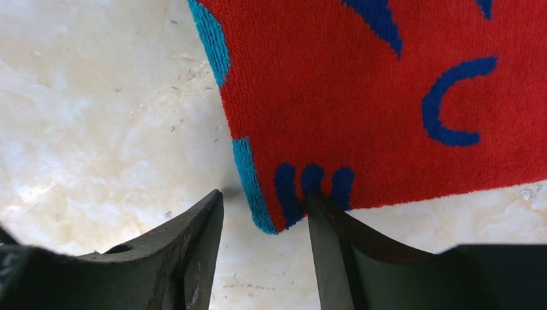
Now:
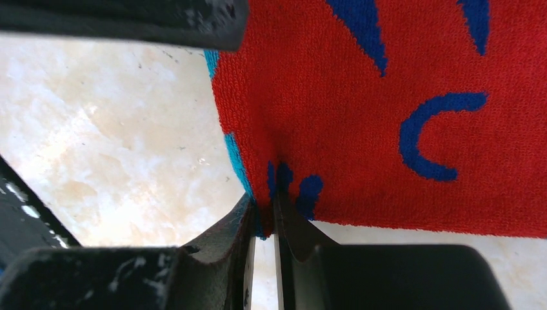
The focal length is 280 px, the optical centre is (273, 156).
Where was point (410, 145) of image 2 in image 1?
moved
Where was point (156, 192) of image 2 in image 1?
[84, 142]
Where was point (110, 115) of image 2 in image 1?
[18, 40]
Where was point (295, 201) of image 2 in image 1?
moved
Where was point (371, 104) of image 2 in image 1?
moved
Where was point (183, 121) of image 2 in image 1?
[120, 57]
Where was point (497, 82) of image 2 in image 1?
moved
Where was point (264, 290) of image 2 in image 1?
hidden
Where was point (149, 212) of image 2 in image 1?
[76, 165]
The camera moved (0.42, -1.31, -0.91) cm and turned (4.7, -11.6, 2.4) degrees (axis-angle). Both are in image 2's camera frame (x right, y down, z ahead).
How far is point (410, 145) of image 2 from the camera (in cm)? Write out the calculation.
Same point in image 1: it moved, so can't triangulate
Depth ~ 12.2 cm
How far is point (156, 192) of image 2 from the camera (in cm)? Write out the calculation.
Same point in image 1: (84, 142)
Lens distortion: small
Corrected for the turn = (84, 142) rotated by (-4.7, 11.6, -2.4) degrees = (158, 171)
Disparity in y = 171 - 192 = -21 px
Pixels from centre = 171 - 156 = 15 px
Depth = (focal length * move down - pixels from centre * move ahead) / disparity = (280 * (-1.31) - 15 * (-0.91)) / (-21) = (-366.8 - (-13.65)) / (-21) = -353.15 / (-21) = 16.8 cm
